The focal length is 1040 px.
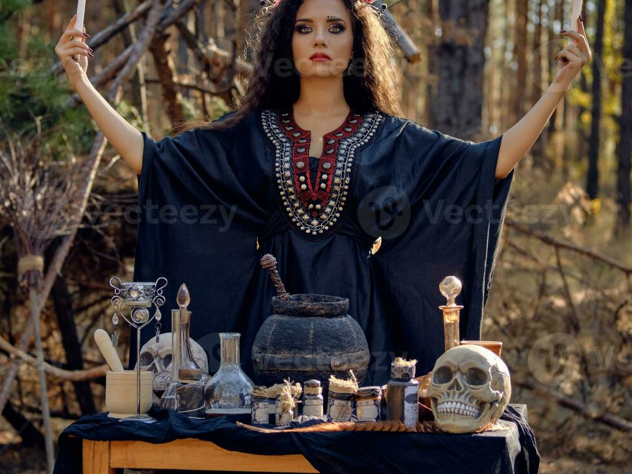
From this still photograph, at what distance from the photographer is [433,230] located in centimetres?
388

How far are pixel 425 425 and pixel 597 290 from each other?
453 centimetres

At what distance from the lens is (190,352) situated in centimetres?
329

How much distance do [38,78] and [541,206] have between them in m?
4.83

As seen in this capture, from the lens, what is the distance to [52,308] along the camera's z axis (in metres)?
6.19

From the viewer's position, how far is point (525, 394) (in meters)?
6.82

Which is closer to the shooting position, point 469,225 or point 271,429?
point 271,429

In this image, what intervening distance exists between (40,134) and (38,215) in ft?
1.82

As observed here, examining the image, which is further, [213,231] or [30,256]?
[30,256]

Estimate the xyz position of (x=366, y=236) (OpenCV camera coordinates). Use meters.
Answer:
(0.19, 0.00, 3.91)

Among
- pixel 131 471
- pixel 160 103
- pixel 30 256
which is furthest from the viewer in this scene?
pixel 160 103

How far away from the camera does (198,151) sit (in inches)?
157

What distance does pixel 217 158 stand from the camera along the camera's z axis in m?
4.00

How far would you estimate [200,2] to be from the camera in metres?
6.31

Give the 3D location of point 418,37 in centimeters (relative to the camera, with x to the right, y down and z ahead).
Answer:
(82, -160, 839)

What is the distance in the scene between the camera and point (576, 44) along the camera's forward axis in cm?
346

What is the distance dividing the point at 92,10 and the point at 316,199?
35.4ft

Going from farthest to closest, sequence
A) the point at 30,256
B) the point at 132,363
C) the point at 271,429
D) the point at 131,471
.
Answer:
1. the point at 131,471
2. the point at 30,256
3. the point at 132,363
4. the point at 271,429

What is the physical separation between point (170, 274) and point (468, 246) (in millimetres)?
1121

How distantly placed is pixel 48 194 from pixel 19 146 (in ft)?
0.90

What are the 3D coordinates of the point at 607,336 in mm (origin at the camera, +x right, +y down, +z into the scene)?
(1931, 660, 7035)

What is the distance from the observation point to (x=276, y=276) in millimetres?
3346

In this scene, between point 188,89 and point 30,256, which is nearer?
point 30,256
